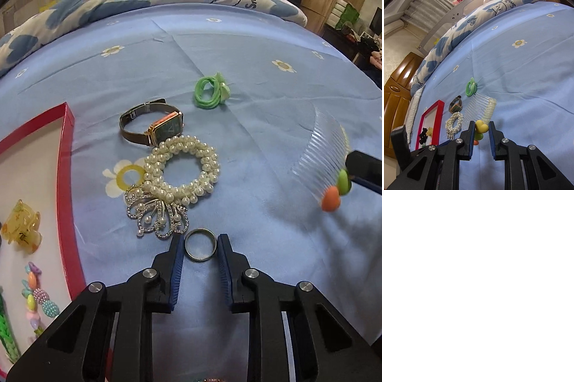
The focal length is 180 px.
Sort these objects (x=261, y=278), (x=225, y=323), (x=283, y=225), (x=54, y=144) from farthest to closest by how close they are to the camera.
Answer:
(x=54, y=144) > (x=283, y=225) > (x=225, y=323) > (x=261, y=278)

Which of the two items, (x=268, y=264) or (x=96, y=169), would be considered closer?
(x=268, y=264)

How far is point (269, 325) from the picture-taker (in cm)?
4.4

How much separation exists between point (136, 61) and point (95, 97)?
0.10 m

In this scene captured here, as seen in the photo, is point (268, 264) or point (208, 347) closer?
point (208, 347)

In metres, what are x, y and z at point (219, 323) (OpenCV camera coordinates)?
(0.017, 0.087, 0.096)

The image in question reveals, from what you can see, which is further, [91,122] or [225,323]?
[91,122]

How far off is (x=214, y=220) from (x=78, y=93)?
0.25m

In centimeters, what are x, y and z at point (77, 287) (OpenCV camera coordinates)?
(-7.3, 6.1, 8.6)

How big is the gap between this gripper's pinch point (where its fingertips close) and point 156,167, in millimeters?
63

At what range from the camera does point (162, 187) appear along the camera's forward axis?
0.13 meters

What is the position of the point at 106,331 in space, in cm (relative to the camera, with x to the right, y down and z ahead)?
(-3.6, 5.7, 5.1)

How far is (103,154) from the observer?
0.15m

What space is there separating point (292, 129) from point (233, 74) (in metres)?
0.12

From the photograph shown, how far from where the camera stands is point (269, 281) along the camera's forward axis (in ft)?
0.22

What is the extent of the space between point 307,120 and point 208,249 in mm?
200

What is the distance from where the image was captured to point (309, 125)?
0.18m

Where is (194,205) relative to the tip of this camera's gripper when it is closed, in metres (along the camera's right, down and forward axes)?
(-0.004, -0.026, 0.002)

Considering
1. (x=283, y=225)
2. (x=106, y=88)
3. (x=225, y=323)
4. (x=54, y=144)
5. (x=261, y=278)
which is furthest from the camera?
(x=106, y=88)

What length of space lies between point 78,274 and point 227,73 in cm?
27.9

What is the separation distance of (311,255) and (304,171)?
0.227 feet

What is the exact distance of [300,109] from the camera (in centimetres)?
19.4

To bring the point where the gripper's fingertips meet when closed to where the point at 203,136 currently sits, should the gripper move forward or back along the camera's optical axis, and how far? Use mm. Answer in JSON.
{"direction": "forward", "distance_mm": 32}

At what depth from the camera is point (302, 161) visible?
0.10 meters

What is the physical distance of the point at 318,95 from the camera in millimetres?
220

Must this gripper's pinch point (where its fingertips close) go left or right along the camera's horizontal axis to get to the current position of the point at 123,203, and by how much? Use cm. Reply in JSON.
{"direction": "left", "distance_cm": 5.7}

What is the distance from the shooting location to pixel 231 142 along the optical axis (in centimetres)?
16.0
